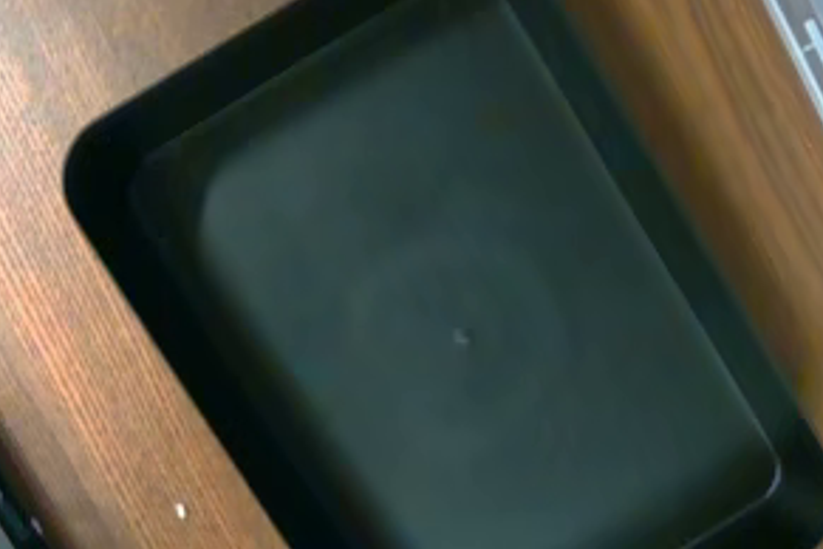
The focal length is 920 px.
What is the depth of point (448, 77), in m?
0.363
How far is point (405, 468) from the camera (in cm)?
37.2
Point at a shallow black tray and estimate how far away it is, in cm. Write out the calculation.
Pixel: (380, 213)
Edges: (240, 467), (671, 201)
Size in the image = sqrt((671 - 240)**2 + (467 - 201)**2) = 506 px
Physical size ~ 19.6 cm
Depth = focal length * physical size / size in the image = 920 * 19.6 / 506 = 35.6 cm
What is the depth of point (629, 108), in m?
0.371
